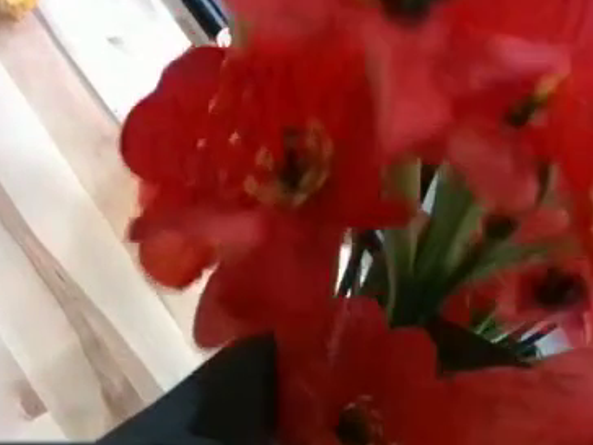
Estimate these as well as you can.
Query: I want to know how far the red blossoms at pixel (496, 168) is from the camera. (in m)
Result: roughly 0.078 meters
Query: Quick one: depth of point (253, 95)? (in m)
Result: roughly 0.082 meters
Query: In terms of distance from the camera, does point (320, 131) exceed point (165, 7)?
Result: no
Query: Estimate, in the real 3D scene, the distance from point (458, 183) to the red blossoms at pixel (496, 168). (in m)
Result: roughly 0.006 meters
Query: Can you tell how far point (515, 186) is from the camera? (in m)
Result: roughly 0.078 meters
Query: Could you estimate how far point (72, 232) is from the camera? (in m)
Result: roughly 0.335 meters
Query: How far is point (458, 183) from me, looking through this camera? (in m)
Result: roughly 0.081 meters
